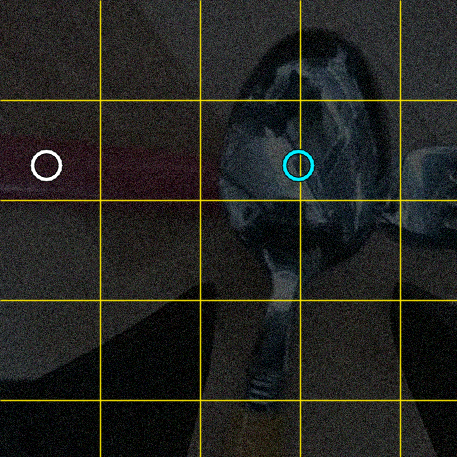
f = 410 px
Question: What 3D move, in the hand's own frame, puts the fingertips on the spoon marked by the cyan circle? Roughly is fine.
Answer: 0 cm to the left, 4 cm up and 1 cm back

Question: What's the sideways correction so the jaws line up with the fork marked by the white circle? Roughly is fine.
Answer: 6 cm to the left

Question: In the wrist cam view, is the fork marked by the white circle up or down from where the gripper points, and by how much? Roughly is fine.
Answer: 4 cm up

